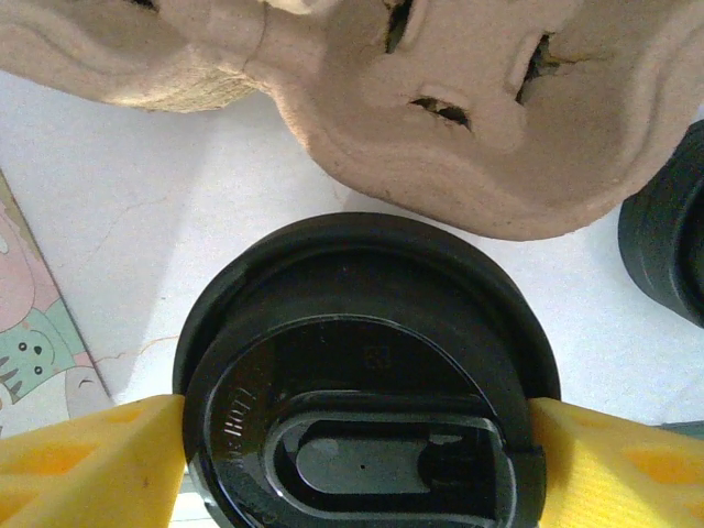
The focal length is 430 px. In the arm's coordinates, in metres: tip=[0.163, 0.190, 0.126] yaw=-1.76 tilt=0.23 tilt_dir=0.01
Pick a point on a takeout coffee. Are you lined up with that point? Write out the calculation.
Takeout coffee: pixel (363, 364)
Where the gripper would land: (356, 418)
Gap right in the image ≈ 0.002 m
Gap up in the image ≈ 0.018 m
Image right, in the arm's axes = (cos(yaw), sin(yaw)) = (cos(-1.76), sin(-1.76)) = (-0.188, -0.982)
Image up, in the arm's axes = (-sin(yaw), cos(yaw)) = (0.982, -0.188)
Move = gap right × image right + gap up × image up = 0.002 × (-0.188, -0.982) + 0.018 × (0.982, -0.188) = (0.017, -0.005) m
New position = tip + move = (0.163, 0.190) + (0.017, -0.005) = (0.180, 0.185) m
Distance to move = √(0.017² + (-0.005)²) = 0.018 m
Lined up (within 0.02 m)? 0.018 < 0.02, so yes
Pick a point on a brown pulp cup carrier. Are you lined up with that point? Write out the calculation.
Brown pulp cup carrier: pixel (440, 132)
Where the gripper would land: (356, 418)
Gap right in the image ≈ 0.022 m
Gap up in the image ≈ 0.062 m
Image right, in the arm's axes = (cos(yaw), sin(yaw)) = (cos(-1.76), sin(-1.76)) = (-0.188, -0.982)
Image up, in the arm's axes = (-sin(yaw), cos(yaw)) = (0.982, -0.188)
Move = gap right × image right + gap up × image up = 0.022 × (-0.188, -0.982) + 0.062 × (0.982, -0.188) = (0.057, -0.033) m
New position = tip + move = (0.163, 0.190) + (0.057, -0.033) = (0.220, 0.157) m
Distance to move = √(0.057² + (-0.033)²) = 0.066 m
Lined up (within 0.02 m)? 0.066 ≥ 0.02, so no
